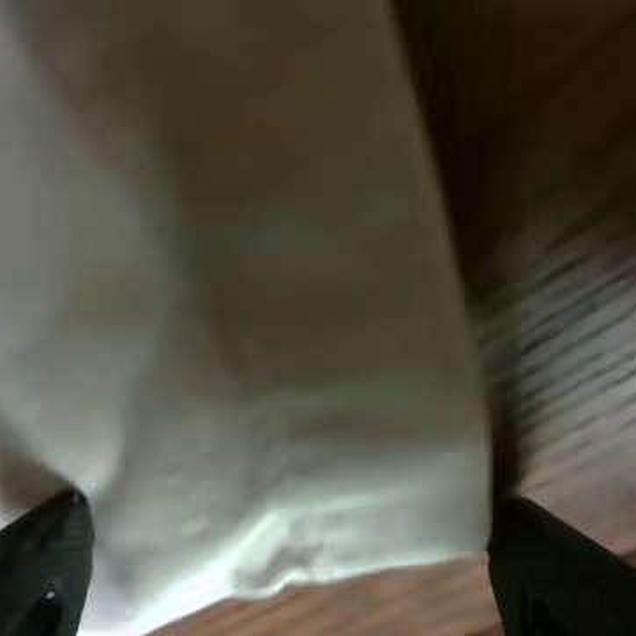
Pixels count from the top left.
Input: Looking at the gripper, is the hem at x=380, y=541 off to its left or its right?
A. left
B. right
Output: B.
